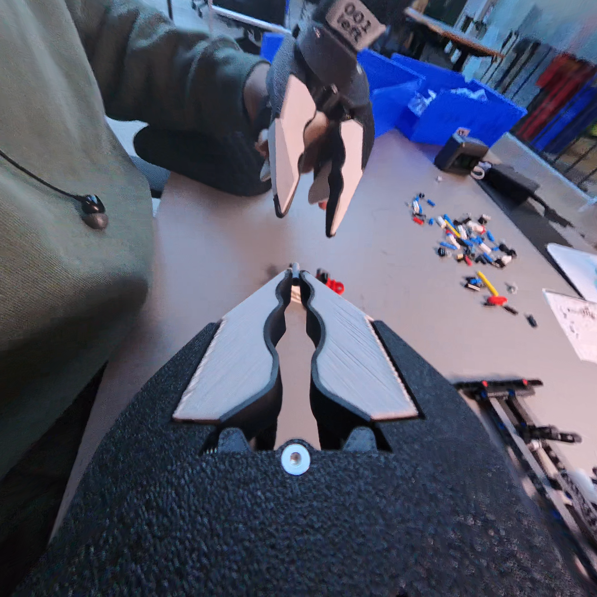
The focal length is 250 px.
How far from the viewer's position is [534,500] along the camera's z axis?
189mm

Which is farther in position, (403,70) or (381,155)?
(403,70)

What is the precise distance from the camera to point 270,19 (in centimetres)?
219.6

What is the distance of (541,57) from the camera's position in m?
3.648

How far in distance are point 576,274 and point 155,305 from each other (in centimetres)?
59.7

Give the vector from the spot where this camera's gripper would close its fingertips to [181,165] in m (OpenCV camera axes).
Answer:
(-0.143, -0.148, 0.152)

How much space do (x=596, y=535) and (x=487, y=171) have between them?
0.623 metres

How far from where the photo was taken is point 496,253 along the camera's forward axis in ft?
1.258

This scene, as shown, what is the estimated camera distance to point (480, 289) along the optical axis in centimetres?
32.4

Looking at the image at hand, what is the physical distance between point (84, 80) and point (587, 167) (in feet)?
17.628

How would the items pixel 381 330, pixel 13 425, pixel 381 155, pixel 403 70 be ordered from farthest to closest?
pixel 403 70 → pixel 381 155 → pixel 13 425 → pixel 381 330

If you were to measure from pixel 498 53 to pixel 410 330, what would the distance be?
377.6cm

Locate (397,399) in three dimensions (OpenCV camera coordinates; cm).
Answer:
(2.7, 2.8, 6.8)

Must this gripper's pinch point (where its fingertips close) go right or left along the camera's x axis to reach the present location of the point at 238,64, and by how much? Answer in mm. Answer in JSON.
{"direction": "left", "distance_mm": 63}

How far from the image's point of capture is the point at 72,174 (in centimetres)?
17.4

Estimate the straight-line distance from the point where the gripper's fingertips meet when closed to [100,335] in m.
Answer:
0.132

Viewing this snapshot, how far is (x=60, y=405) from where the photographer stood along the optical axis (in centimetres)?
13.9

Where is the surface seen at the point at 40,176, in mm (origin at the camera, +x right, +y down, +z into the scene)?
(-153, -72, 148)

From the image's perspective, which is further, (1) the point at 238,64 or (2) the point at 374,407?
(1) the point at 238,64

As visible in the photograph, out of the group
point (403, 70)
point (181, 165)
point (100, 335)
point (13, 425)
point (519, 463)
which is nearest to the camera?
point (13, 425)

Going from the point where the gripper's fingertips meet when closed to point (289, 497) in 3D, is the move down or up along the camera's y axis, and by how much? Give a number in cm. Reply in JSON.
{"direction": "down", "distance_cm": 5.1}

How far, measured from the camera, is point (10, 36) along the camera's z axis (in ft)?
0.457

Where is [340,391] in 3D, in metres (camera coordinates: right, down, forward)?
(0.012, 0.026, 0.070)

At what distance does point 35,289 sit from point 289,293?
11.9 cm

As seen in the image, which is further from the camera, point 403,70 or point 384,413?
point 403,70

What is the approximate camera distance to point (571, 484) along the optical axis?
0.155m

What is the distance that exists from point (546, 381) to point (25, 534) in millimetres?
416
